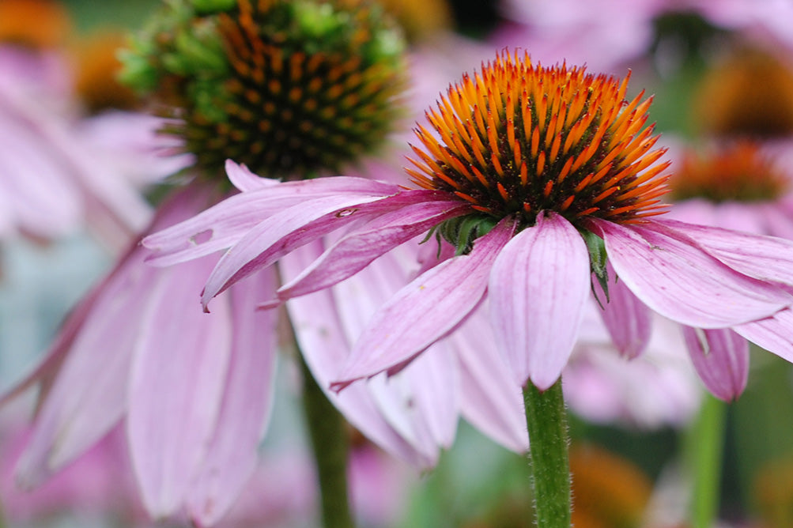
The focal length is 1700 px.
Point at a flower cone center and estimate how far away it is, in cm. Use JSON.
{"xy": [542, 145], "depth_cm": 22.5}
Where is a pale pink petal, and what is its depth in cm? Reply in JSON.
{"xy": [239, 405], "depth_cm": 25.2}
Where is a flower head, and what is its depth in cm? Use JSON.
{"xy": [543, 240], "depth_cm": 20.7}
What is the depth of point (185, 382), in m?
0.25
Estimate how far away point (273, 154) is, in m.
0.28
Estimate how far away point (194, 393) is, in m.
0.25
